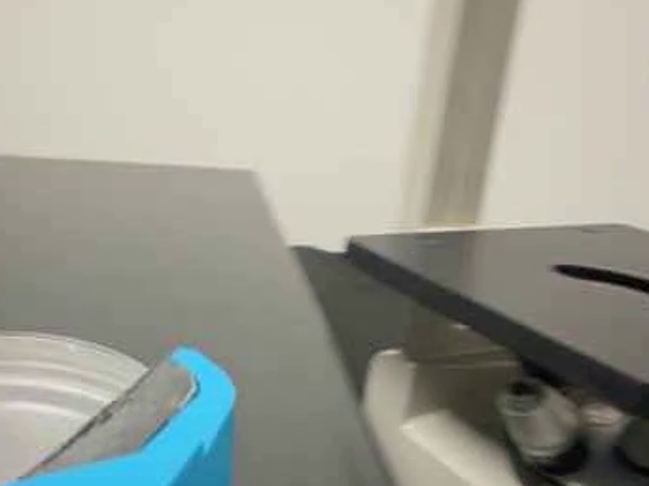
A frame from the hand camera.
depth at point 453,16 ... 42.4 cm
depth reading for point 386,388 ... 41.7 cm
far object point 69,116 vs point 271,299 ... point 69,116
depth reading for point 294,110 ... 110.7 cm
